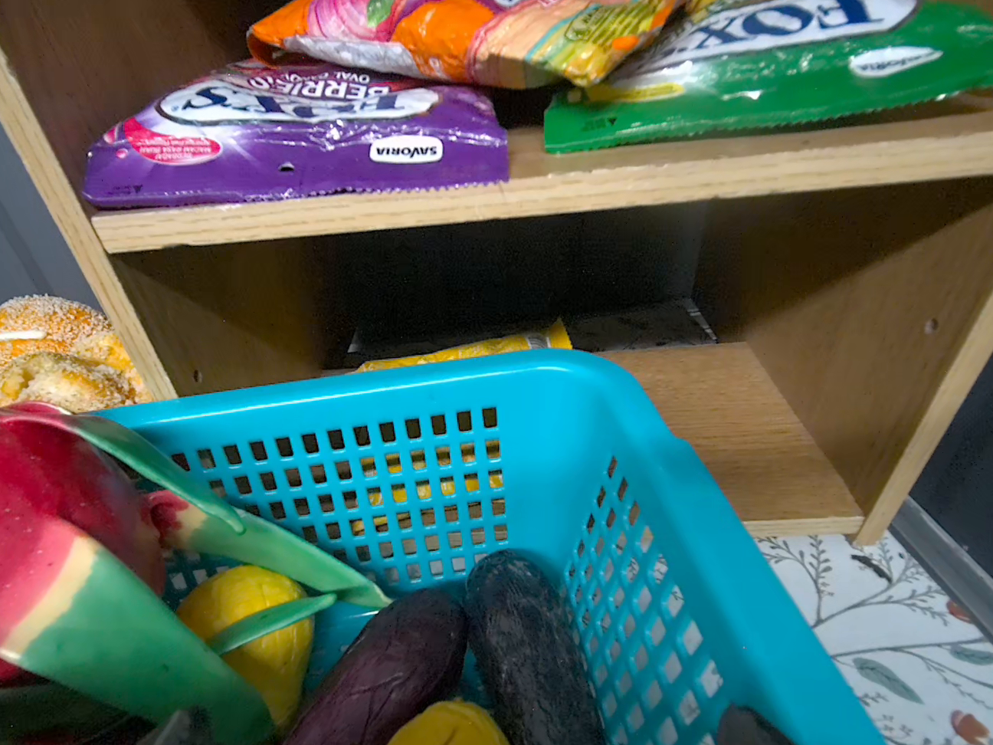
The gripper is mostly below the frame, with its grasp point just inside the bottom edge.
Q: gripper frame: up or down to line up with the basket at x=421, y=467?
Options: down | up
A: down
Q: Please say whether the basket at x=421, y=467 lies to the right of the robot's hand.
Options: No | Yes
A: No
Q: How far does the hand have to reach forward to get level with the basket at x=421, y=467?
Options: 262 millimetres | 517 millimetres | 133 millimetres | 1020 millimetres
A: 133 millimetres
